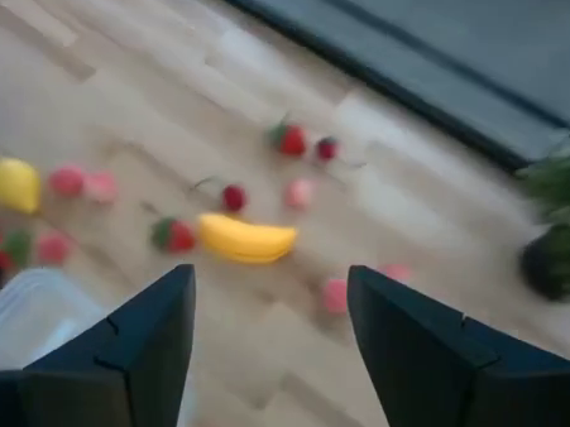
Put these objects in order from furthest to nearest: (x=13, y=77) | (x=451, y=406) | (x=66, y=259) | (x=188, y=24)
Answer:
(x=188, y=24) → (x=13, y=77) → (x=66, y=259) → (x=451, y=406)

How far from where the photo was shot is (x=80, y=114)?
1.422 feet

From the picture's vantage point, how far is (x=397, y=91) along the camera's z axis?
0.492m

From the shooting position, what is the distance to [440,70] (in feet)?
2.120

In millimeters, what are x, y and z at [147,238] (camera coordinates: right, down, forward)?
(-134, 24, 390)

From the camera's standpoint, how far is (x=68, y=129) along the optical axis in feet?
1.389

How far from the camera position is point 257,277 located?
393mm

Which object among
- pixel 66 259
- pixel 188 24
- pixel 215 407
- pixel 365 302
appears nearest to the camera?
pixel 365 302

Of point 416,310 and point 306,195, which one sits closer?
point 416,310

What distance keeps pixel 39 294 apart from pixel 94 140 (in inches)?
6.64

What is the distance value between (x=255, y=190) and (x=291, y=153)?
0.056m

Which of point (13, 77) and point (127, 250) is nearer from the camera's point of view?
point (127, 250)

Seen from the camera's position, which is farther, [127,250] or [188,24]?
[188,24]

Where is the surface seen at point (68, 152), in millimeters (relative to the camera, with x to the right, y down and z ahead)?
(-227, -65, 413)

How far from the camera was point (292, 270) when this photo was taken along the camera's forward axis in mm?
401

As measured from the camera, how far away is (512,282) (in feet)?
1.428

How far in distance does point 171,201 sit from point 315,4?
1.334 ft

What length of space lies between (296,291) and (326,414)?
108 millimetres

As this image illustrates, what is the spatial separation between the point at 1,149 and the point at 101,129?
10.4 centimetres

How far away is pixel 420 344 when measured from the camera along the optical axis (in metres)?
0.077

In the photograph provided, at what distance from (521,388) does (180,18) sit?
55.2 centimetres

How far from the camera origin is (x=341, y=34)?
1.713 ft

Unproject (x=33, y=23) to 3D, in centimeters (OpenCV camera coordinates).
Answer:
(-30.9, -23.5, 47.5)
